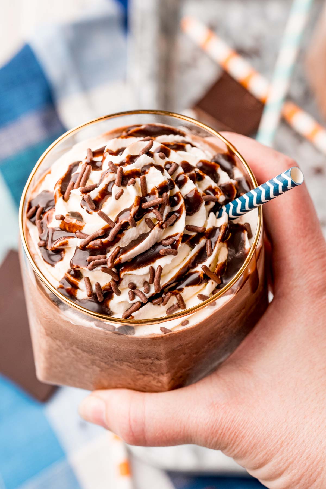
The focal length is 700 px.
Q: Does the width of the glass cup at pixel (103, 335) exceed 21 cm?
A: No.
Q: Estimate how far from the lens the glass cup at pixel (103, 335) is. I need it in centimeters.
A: Estimated at 25.3 cm.
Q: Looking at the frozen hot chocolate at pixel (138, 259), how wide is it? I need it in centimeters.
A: Approximately 9.0 cm.
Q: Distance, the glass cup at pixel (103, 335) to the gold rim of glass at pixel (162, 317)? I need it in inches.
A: Around 1.1 in, point to point.
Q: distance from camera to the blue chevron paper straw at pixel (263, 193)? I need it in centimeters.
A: Maybe 24.4 cm.
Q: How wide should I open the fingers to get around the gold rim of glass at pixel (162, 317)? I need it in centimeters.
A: 8.6 cm, roughly.
